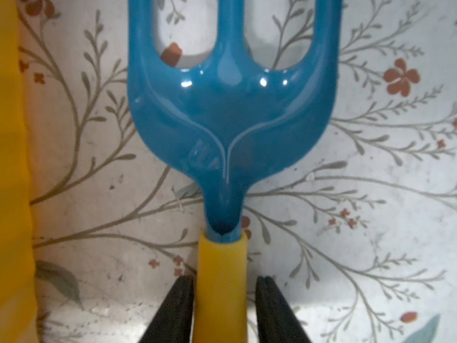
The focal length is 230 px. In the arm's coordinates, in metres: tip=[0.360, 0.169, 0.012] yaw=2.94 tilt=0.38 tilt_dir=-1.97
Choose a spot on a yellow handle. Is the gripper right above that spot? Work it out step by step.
Yellow handle: at (229, 320)
Spot straight below the gripper: (229, 289)
Error right in the image ≈ -0.001 m
Error up in the image ≈ -0.002 m
Image right, in the arm's axes = (cos(yaw), sin(yaw)) = (cos(2.94), sin(2.94)) = (-0.980, 0.200)
Image up, in the arm's axes = (-sin(yaw), cos(yaw)) = (-0.200, -0.980)
Move = error right × image right + error up × image up = -0.001 × (-0.980, 0.200) + (-0.002) × (-0.200, -0.980) = (0.001, 0.002) m
New position = tip + move = (0.360, 0.169) + (0.001, 0.002) = (0.361, 0.171) m
Length of the move = √(0.001² + 0.002²) = 0.002 m
Lined up (within 0.02 m)? 0.002 < 0.02, so yes
